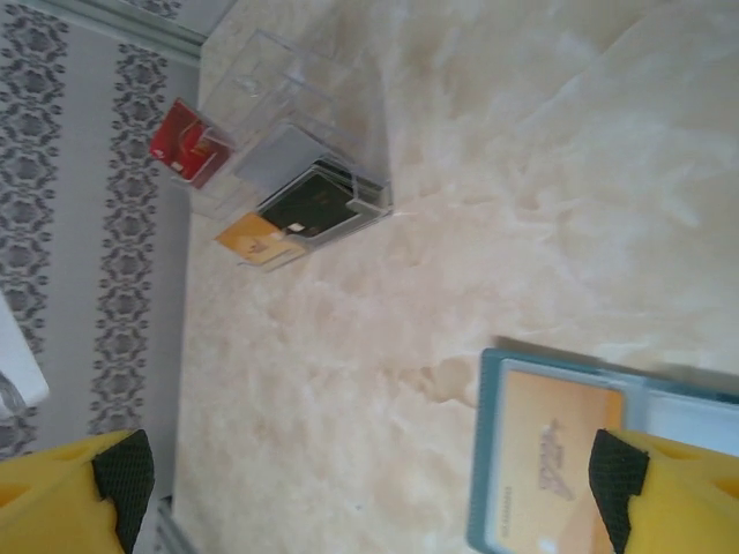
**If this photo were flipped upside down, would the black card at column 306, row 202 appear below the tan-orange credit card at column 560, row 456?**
yes

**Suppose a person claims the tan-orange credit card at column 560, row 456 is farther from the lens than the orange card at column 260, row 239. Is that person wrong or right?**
wrong

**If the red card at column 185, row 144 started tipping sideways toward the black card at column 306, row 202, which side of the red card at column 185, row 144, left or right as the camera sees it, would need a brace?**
right

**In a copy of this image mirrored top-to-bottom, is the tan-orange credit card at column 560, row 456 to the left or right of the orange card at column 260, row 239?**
right

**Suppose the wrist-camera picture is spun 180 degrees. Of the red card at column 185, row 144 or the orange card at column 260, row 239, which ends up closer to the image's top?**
the orange card

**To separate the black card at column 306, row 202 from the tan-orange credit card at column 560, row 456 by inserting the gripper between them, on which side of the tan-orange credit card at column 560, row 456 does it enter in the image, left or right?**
left

